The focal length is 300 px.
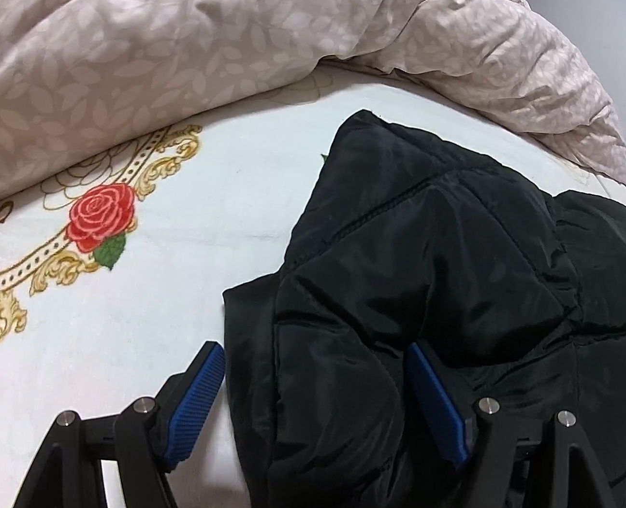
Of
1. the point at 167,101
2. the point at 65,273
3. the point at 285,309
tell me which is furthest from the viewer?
the point at 167,101

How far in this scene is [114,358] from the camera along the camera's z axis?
0.426 ft

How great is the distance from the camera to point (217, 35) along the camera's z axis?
180mm

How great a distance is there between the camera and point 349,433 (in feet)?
0.289

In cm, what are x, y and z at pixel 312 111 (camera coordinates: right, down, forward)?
(0.0, -15.1, 28.9)

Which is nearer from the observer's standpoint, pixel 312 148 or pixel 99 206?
pixel 99 206

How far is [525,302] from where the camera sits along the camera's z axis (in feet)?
0.374

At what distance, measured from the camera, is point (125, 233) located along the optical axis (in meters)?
0.174

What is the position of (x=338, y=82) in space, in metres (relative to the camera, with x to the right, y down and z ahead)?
(0.034, -0.231, 0.351)

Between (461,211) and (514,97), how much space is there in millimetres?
416

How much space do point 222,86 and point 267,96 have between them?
72mm

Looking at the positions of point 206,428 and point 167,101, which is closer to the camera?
point 206,428

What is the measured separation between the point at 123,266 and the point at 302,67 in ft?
0.854

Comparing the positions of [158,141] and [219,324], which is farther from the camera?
[158,141]

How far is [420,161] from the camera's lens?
5.45 inches

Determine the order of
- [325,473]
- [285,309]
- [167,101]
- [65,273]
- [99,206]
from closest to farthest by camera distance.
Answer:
[325,473], [285,309], [65,273], [99,206], [167,101]

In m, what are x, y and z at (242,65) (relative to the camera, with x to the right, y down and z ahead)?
(-0.062, -0.170, 0.223)

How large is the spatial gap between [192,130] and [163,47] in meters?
0.091

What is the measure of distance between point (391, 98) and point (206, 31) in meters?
0.265

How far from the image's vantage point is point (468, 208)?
12.9 centimetres

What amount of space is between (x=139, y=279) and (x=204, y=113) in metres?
0.184

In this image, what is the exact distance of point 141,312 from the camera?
0.486 feet

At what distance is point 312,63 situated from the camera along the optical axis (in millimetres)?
277
